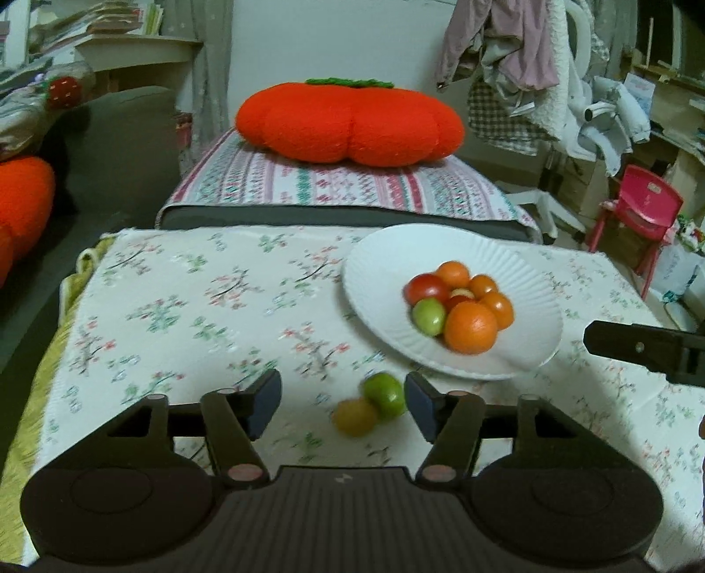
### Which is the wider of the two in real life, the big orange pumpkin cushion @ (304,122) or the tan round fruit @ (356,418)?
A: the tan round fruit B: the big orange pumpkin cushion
B

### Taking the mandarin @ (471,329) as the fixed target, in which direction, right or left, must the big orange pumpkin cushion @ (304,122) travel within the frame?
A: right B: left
A

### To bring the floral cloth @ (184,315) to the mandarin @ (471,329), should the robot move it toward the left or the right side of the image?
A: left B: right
B

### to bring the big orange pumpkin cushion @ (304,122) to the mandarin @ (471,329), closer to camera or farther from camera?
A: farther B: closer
B

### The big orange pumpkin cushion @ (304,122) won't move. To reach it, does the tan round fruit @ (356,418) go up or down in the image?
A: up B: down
A

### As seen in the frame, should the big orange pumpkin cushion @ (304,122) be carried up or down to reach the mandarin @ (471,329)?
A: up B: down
B

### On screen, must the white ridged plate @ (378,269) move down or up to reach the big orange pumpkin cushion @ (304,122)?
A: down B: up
B

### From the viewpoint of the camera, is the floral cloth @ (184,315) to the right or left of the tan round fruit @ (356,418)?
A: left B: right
A

